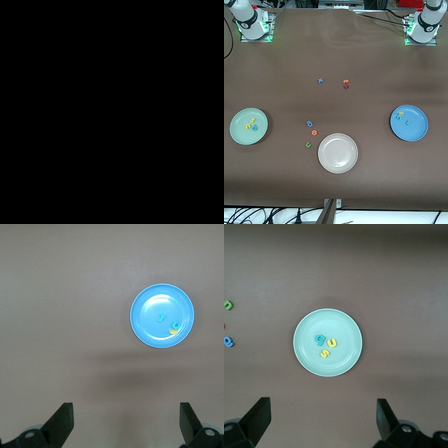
lateral move to align with the blue plate @ (x=144, y=323):
28 millimetres to the right.
approach-axis distance from fingertips to the blue plate @ (x=144, y=323):
421 millimetres.
